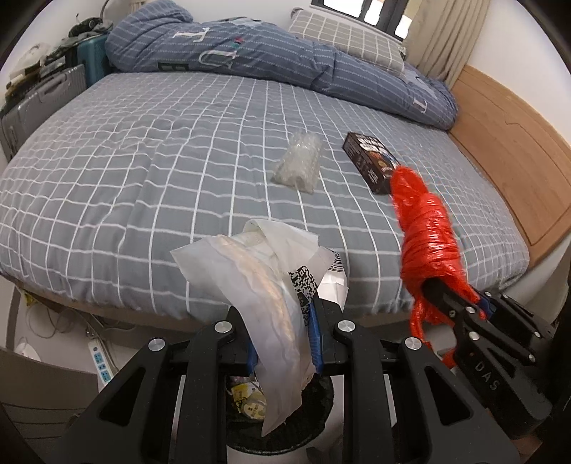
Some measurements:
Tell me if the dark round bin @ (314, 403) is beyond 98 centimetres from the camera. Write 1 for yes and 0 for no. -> 0
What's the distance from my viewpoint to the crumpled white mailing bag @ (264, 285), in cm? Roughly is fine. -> That's 9 centimetres.
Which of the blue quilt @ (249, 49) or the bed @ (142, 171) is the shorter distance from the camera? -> The bed.
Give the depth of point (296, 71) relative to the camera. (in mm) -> 693 millimetres from the camera.
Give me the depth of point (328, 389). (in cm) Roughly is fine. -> Approximately 39 centimetres.
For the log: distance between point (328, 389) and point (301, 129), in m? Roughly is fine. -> The distance is about 0.60 metres.
